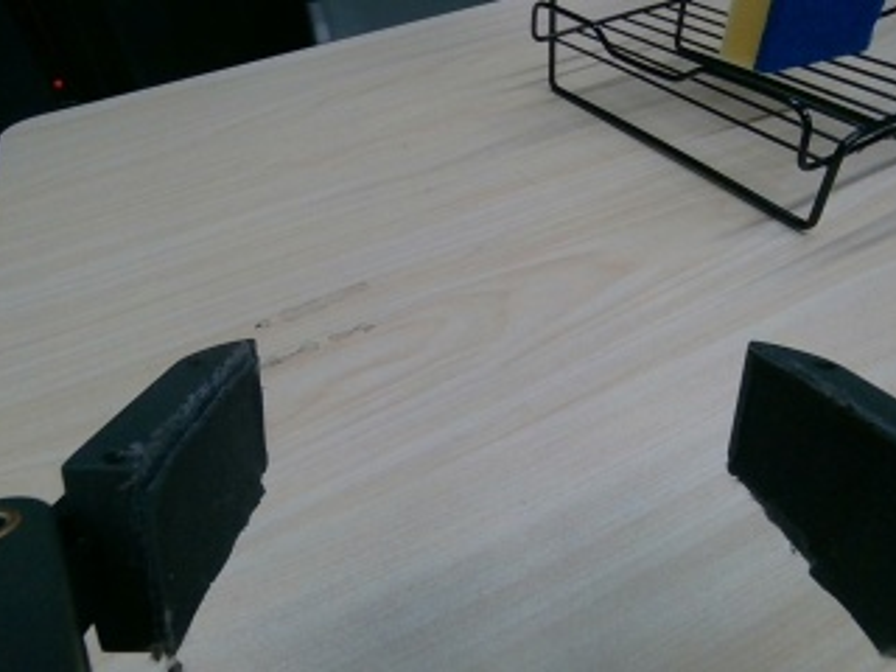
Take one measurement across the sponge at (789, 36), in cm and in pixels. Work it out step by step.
Physical span ≈ 7.3 cm
Edges: (726, 36), (872, 36)
Span in pixels = 872 − 726 = 146 px
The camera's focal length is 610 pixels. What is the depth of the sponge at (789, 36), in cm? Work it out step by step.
Depth = focal length × physical span / span in pixels = 610 × 7.3 / 146 = 30.5 cm
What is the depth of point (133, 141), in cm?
40.0
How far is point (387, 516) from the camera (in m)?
0.193
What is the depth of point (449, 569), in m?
0.179
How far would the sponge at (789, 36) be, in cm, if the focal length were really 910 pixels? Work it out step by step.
Depth = focal length × physical span / span in pixels = 910 × 7.3 / 146 = 45.5 cm
